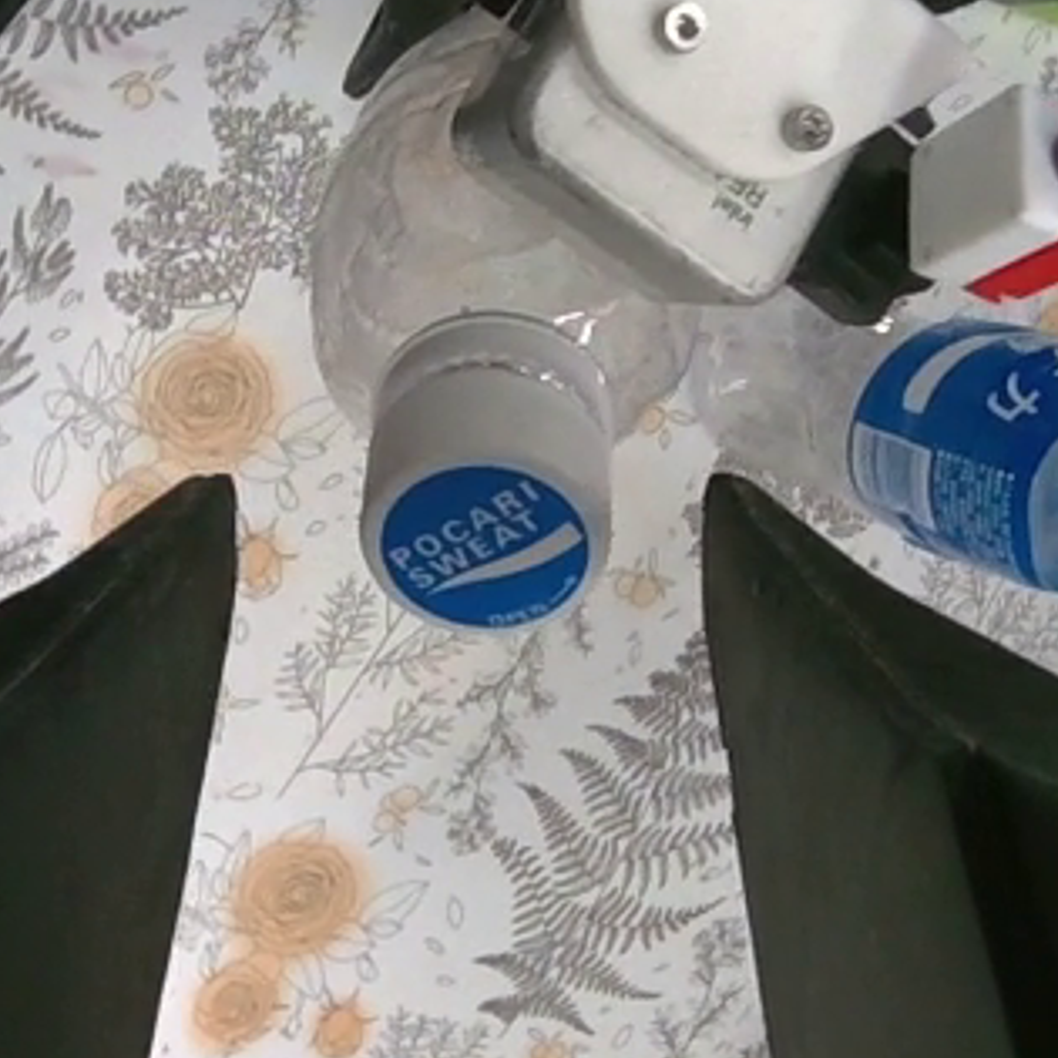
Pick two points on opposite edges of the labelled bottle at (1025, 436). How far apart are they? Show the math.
Physical span ≈ 5.8 cm
Opposite edges: (987, 570), (1054, 338)
Span in pixels = √((1054 - 987)² + (570 - 338)²) = 241 px
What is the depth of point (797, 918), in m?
0.103
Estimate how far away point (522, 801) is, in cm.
45.4
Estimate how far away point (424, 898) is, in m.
0.449
